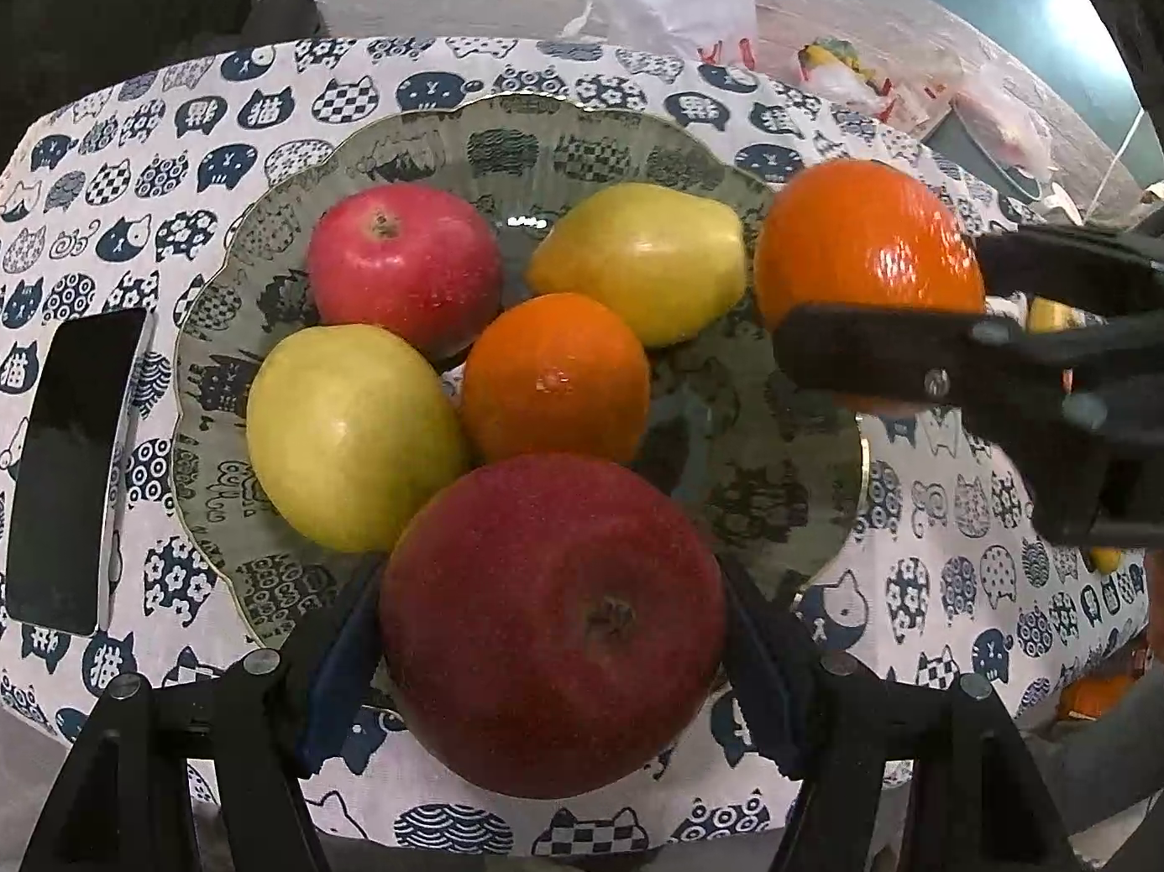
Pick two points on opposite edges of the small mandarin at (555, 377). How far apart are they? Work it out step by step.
Real size ~ 5.8 cm
Edges: (464, 377), (650, 378)
Size in pixels = sqrt((650 - 464)**2 + (378 - 377)**2) = 186 px
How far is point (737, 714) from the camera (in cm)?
16.0
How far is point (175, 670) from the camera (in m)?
0.14
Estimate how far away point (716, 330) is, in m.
0.21
